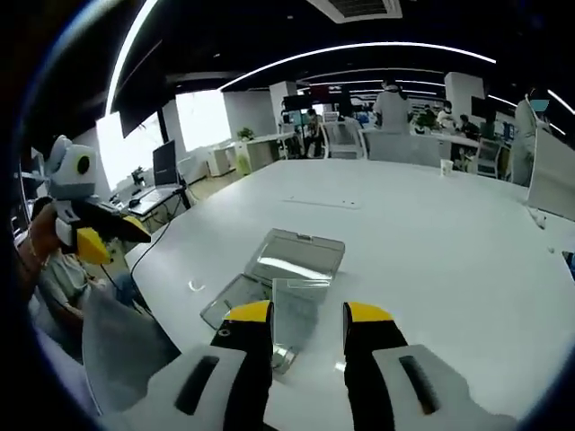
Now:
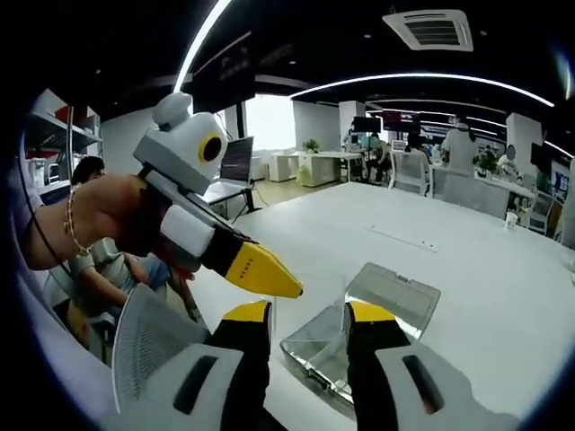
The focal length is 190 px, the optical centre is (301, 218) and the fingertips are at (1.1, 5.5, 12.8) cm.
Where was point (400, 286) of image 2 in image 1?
[304, 245]
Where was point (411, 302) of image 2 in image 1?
[318, 258]
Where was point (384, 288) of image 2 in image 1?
[288, 249]
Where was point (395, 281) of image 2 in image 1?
[299, 241]
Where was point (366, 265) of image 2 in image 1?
[270, 231]
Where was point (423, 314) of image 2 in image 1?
[330, 267]
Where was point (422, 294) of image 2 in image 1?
[327, 248]
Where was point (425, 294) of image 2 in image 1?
[329, 248]
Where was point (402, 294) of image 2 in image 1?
[307, 252]
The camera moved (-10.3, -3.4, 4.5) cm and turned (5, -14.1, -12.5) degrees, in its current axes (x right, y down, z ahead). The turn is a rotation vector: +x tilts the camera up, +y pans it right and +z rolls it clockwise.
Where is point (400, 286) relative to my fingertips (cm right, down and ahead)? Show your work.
Same point in image 1: (304, 245)
Lens distortion: too large to triangulate
Depth by eye ≈ 29.3 cm
Right of the camera ≈ 17.7 cm
Down from the camera ≈ 12.3 cm
From the fingertips = (right, down, depth) − fingertips = (17.7, 12.3, 29.3) − (1.1, 5.5, 12.8) = (16.6, 6.8, 16.5) cm
Would the fingertips close on that exact spot? no
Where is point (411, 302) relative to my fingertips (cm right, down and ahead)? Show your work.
Same point in image 1: (318, 258)
Lens distortion: too large to triangulate
Depth by eye ≈ 26.1 cm
Right of the camera ≈ 18.7 cm
Down from the camera ≈ 14.2 cm
From the fingertips = (right, down, depth) − fingertips = (18.7, 14.2, 26.1) − (1.1, 5.5, 12.8) = (17.6, 8.7, 13.3) cm
Would the fingertips close on that exact spot? no
